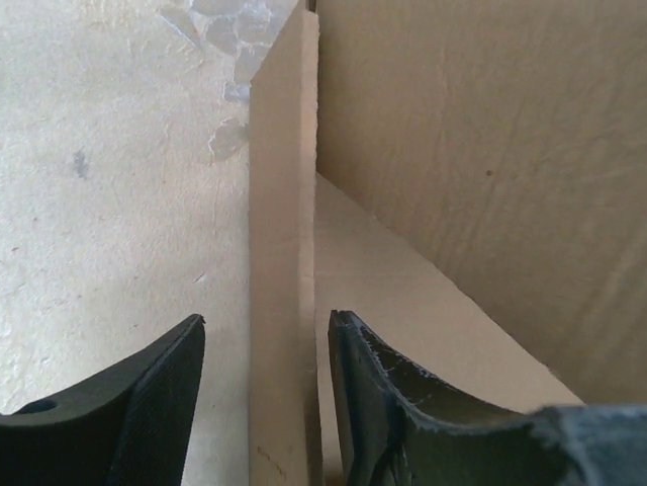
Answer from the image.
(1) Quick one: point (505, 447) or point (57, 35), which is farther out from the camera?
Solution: point (57, 35)
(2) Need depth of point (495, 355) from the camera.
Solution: 228 millimeters
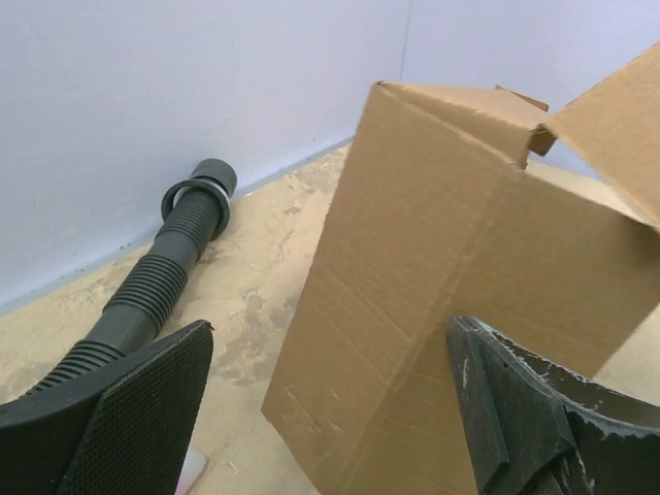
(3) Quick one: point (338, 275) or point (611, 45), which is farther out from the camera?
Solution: point (611, 45)
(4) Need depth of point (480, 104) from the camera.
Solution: 145 millimeters
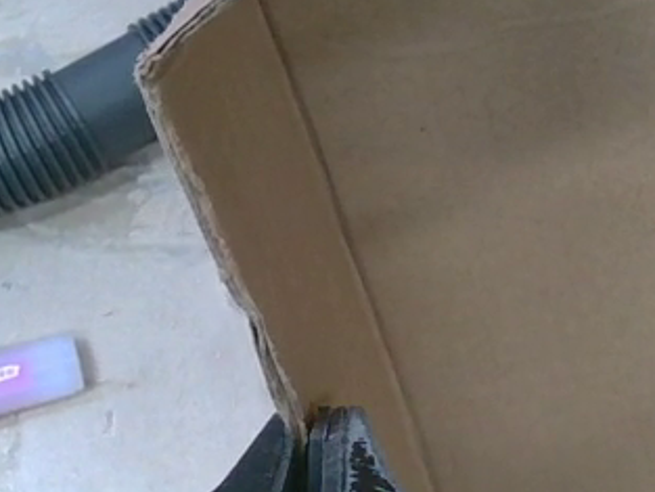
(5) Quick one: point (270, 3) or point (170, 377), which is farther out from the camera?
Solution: point (170, 377)
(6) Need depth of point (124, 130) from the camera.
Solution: 367 millimeters
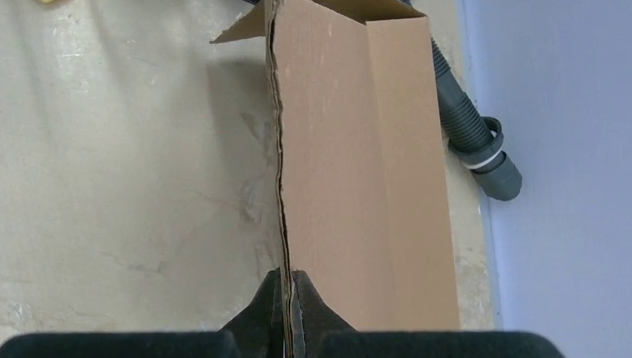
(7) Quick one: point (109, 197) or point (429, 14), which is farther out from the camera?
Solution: point (429, 14)
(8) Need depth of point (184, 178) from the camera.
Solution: 439 millimeters
